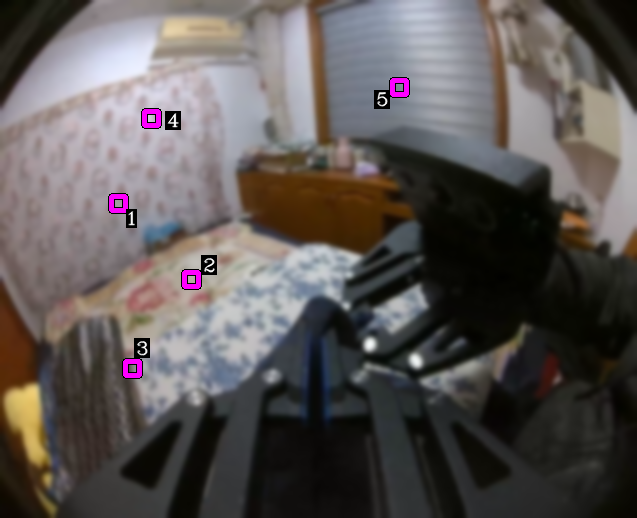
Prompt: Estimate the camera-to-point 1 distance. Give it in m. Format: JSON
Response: {"answer_m": 1.41}

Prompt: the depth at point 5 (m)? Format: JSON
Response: {"answer_m": 1.35}

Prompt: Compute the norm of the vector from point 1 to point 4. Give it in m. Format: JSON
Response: {"answer_m": 0.73}

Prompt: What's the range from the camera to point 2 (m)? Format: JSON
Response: {"answer_m": 1.03}

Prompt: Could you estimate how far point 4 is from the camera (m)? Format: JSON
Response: {"answer_m": 1.35}

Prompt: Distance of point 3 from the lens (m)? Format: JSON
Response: {"answer_m": 0.30}

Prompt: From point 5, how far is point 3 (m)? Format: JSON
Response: {"answer_m": 2.01}

